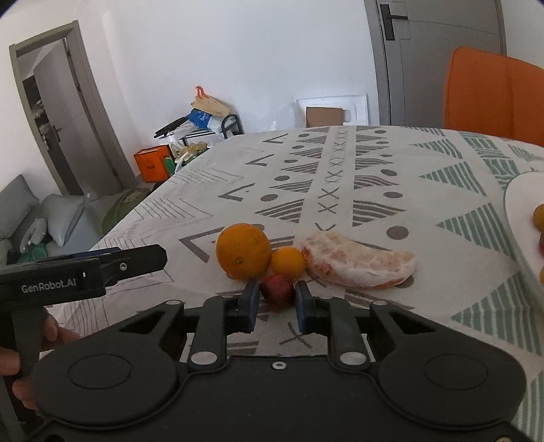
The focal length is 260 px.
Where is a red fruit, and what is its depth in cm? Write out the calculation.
Pixel: (276, 289)
Opposite edges: (264, 299), (291, 283)
Size in pixels = √((291 − 264)² + (299 − 283)²) = 31 px
Actual size ≈ 1.7 cm
Depth = focal length × actual size ÷ size in pixels = 260 × 1.7 ÷ 31 = 14.3 cm
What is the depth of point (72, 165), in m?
2.11
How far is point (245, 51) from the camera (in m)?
1.40
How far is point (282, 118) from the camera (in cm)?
147.7
